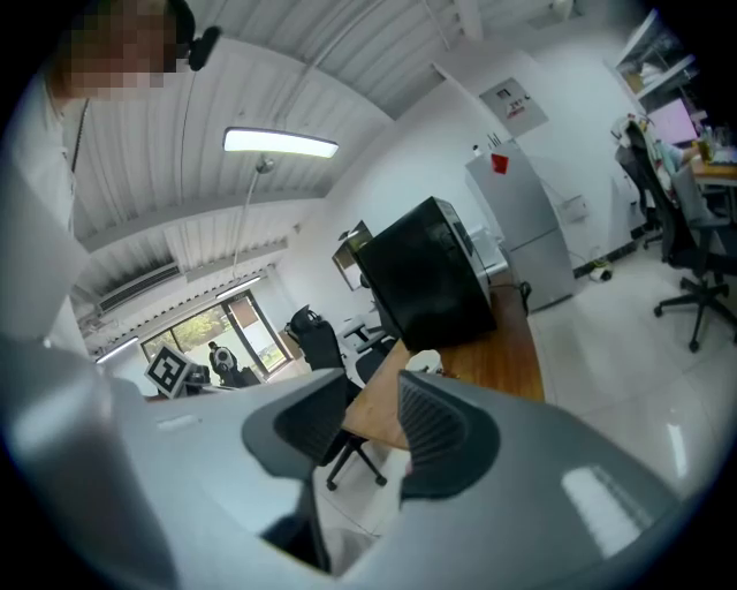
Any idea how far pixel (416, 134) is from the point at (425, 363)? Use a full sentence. A straight line from pixel (416, 134) to the point at (425, 363) would be 2.47 metres long.
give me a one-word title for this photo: office
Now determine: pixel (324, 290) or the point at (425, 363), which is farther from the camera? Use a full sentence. Of pixel (324, 290) and the point at (425, 363), the one farther from the camera is pixel (324, 290).
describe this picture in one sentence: a fisheye view from a gripper shows an office with a black box-shaped appliance on a wooden table, a grey fridge against the wall, office chairs and a person with a blurred face at the upper left.
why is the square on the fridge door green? the square on the fridge door is actually red, not green.
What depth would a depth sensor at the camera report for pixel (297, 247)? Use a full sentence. In camera coordinates, pixel (297, 247) has a depth of 3.69 metres.
